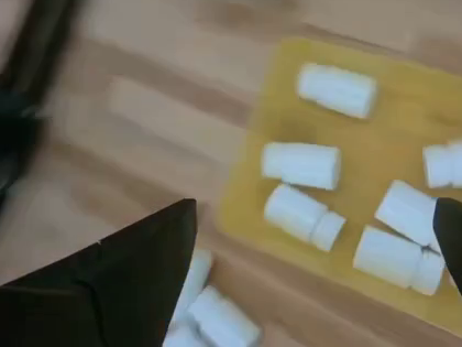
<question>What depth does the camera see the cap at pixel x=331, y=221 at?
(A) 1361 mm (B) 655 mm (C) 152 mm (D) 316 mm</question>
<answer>D</answer>
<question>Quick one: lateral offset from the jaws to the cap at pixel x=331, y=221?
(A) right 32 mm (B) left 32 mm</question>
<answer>A</answer>
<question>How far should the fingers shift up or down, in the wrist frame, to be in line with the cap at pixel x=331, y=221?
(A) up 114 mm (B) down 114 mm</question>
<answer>B</answer>
